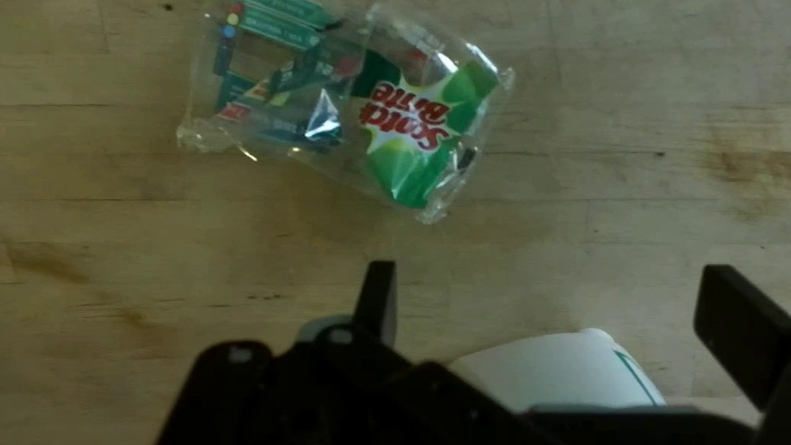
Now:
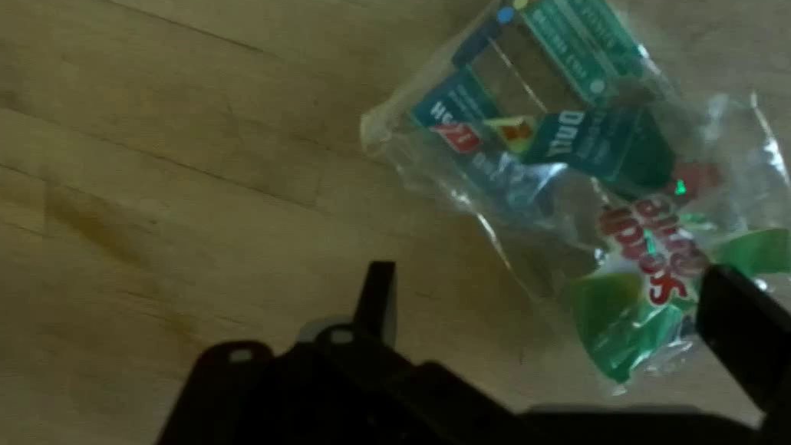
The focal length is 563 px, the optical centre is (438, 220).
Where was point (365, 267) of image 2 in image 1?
[236, 229]
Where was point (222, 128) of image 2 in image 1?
[105, 165]
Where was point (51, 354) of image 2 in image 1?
[53, 372]
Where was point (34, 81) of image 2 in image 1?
out of view
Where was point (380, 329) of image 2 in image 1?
on the gripper
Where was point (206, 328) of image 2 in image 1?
[150, 312]
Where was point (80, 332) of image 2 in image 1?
[66, 347]
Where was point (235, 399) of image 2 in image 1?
on the gripper
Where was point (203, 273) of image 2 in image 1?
[132, 272]
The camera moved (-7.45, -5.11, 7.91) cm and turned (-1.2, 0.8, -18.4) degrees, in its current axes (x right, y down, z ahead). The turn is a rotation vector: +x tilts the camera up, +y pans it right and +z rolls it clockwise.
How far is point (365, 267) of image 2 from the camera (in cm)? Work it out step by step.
Same point in image 1: (236, 229)
Lens distortion: small
Corrected for the turn = (236, 229) rotated by (1.2, -0.8, 18.4) degrees = (236, 152)
Shift in x = 236 - 365 = -129 px
Pixels from centre = 236 - 438 = -202 px
Depth = (focal length * move right - pixels from centre * move ahead) / shift = (563 * (-7.45) - (-202) * 7.91) / (-129) = (-4194.35 - (-1597.82)) / (-129) = -2596.53 / (-129) = 20.1 cm
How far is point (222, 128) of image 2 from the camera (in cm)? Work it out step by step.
Same point in image 1: (105, 165)
Lens distortion: small
Corrected for the turn = (105, 165) rotated by (1.2, -0.8, 18.4) degrees = (130, 48)
Shift in x = 130 - 222 = -92 px
Pixels from centre = 130 - 438 = -308 px
Depth = (focal length * move right - pixels from centre * move ahead) / shift = (563 * (-7.45) - (-308) * 7.91) / (-92) = (-4194.35 - (-2436.28)) / (-92) = -1758.07 / (-92) = 19.1 cm
